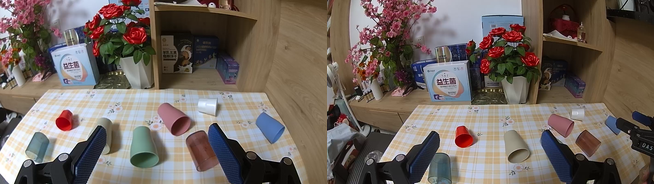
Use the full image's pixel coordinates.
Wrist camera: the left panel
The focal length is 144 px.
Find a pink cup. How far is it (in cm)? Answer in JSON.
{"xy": [174, 119], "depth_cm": 39.7}
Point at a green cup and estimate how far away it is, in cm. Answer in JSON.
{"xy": [143, 150], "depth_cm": 31.1}
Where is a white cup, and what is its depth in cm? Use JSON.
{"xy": [208, 106], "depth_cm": 46.5}
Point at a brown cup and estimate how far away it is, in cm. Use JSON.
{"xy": [201, 150], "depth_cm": 30.7}
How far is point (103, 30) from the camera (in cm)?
45.2
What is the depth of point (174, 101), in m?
0.573
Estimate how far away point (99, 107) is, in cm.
55.8
